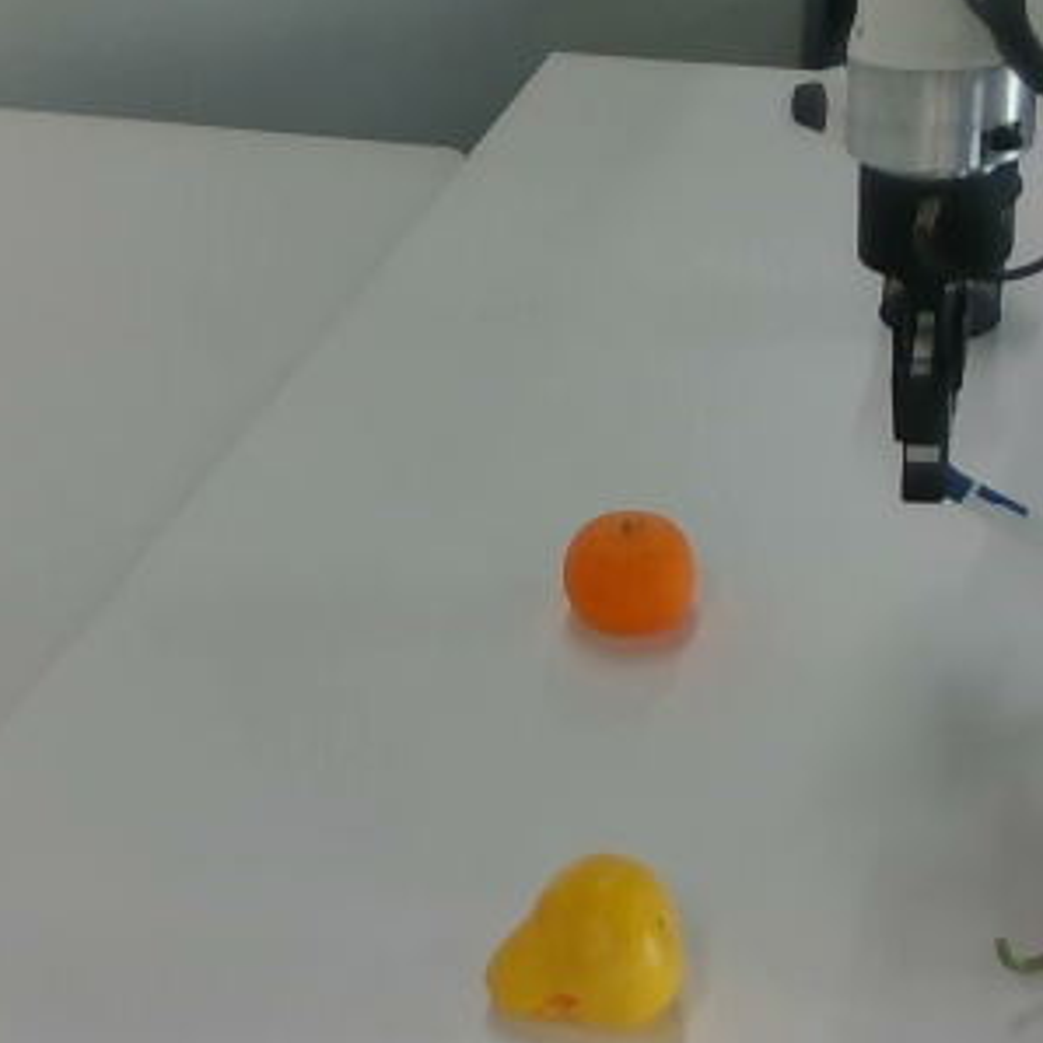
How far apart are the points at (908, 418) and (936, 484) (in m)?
0.058
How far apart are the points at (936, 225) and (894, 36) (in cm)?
9.1
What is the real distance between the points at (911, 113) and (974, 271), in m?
0.086
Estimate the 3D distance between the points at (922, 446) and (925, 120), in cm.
17.4
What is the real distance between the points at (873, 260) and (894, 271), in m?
0.013
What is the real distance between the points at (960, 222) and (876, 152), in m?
0.052
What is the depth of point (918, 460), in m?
1.081
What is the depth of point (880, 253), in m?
1.026
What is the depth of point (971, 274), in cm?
101.6
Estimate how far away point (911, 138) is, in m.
0.982
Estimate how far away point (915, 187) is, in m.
1.016
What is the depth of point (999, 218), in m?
1.010
